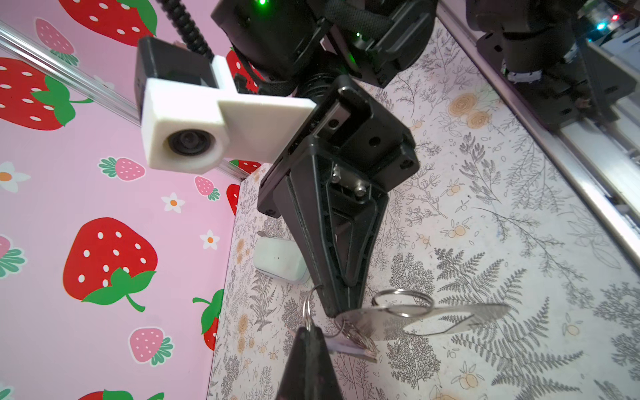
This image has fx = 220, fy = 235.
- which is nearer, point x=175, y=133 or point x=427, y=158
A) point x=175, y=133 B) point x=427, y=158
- A)
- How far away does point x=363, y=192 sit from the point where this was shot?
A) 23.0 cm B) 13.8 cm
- B)
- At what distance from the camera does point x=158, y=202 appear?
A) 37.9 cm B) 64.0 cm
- B)
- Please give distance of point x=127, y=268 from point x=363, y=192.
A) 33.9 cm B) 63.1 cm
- B)
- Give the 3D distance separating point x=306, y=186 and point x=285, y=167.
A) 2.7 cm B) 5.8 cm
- A)
